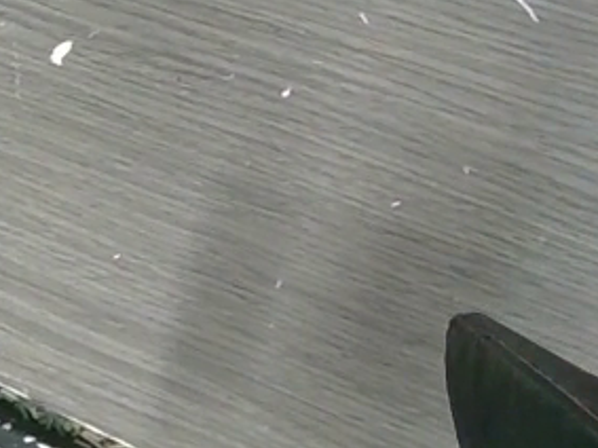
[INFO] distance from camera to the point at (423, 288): 260 millimeters.
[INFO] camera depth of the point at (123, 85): 275 millimeters.
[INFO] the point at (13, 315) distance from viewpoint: 279 millimeters.
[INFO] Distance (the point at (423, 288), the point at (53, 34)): 150 millimeters.
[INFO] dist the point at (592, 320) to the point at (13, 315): 187 millimeters.
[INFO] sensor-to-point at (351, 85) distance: 264 millimeters.
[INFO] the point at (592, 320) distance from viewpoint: 253 millimeters.
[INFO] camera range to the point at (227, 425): 268 millimeters.
